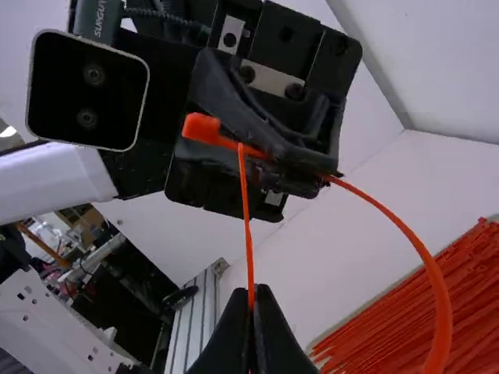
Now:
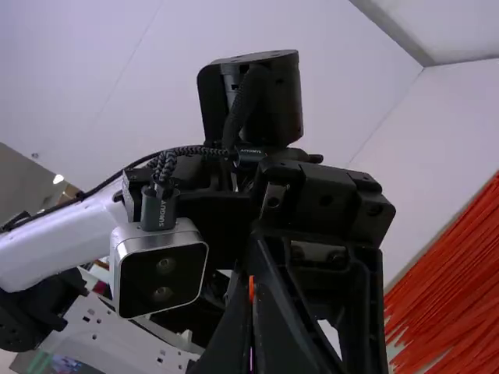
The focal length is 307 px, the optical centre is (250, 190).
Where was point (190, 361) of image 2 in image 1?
[121, 364]
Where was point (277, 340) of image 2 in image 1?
on the gripper
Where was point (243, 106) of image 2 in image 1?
moved
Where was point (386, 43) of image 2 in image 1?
[377, 97]
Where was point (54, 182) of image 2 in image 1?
[1, 136]
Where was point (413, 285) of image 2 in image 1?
[358, 331]
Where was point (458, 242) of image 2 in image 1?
[408, 299]
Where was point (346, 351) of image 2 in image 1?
moved
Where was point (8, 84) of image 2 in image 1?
out of view
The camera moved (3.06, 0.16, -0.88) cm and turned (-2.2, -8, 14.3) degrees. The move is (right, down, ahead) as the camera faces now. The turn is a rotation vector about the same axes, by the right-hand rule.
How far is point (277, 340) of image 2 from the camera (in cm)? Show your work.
Same point in image 1: it moves with the camera, so can't triangulate
Estimated depth ≈ 6.1 cm
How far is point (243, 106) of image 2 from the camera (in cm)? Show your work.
Same point in image 1: it moved, so can't triangulate
Estimated depth ≈ 19.0 cm
